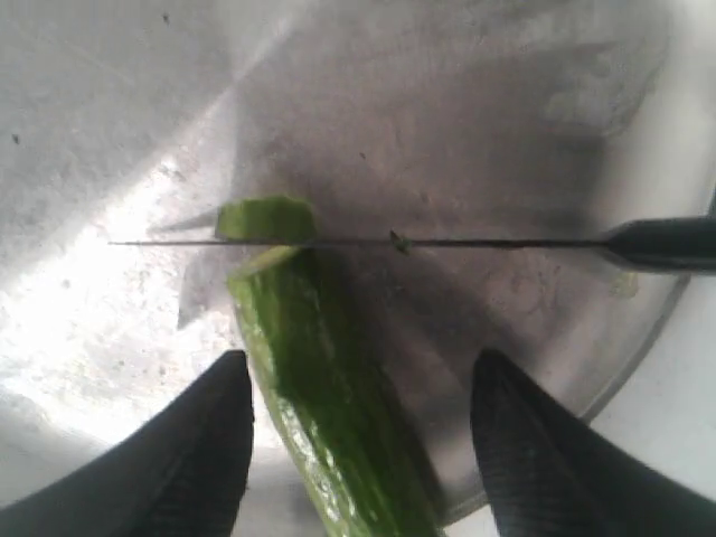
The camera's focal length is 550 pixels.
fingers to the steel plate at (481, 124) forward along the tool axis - 1.9 in.
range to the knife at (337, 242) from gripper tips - 1.7 in.
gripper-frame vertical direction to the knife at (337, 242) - Up.
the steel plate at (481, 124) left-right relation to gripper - Right.
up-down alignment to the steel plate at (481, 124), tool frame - Up 2.0 in.
